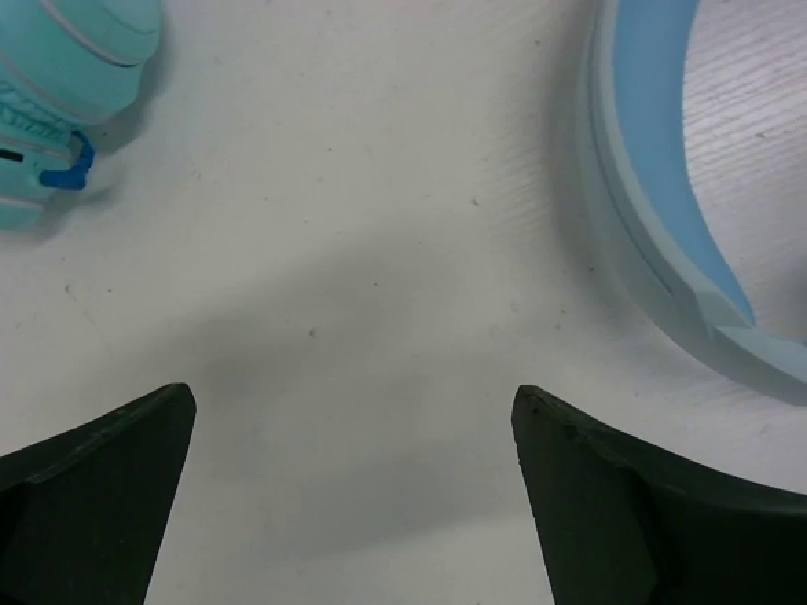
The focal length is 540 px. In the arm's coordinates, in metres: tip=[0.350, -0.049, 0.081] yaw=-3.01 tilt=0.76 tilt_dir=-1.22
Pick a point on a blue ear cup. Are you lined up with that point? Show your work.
Blue ear cup: pixel (62, 61)
Where the gripper would land if lowered vertically: (398, 348)
Gap right in the image ~ -0.101 m
Gap up in the image ~ 0.103 m
Image right, in the arm's axes = (cos(yaw), sin(yaw)) = (cos(-3.01), sin(-3.01)) = (-0.991, -0.131)
Image up, in the arm's axes = (-sin(yaw), cos(yaw)) = (0.131, -0.991)
Move = gap right * image right + gap up * image up = -0.101 * (-0.991, -0.131) + 0.103 * (0.131, -0.991) = (0.114, -0.089) m
New position = tip + move = (0.350, -0.049) + (0.114, -0.089) = (0.464, -0.138) m
Length of the move = sqrt(0.114**2 + (-0.089)**2) = 0.145 m
Lined up (within 0.02 m)? 0.145 >= 0.02, so no
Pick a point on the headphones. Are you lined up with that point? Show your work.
Headphones: pixel (699, 288)
Where the gripper would land if lowered vertically: (398, 348)
Gap right in the image ~ 0.091 m
Gap up in the image ~ 0.029 m
Image right, in the arm's axes = (cos(yaw), sin(yaw)) = (cos(-3.01), sin(-3.01)) = (-0.991, -0.131)
Image up, in the arm's axes = (-sin(yaw), cos(yaw)) = (0.131, -0.991)
Move = gap right * image right + gap up * image up = 0.091 * (-0.991, -0.131) + 0.029 * (0.131, -0.991) = (-0.086, -0.041) m
New position = tip + move = (0.350, -0.049) + (-0.086, -0.041) = (0.264, -0.090) m
Length of the move = sqrt((-0.086)**2 + (-0.041)**2) = 0.095 m
Lined up (within 0.02 m)? 0.095 >= 0.02, so no
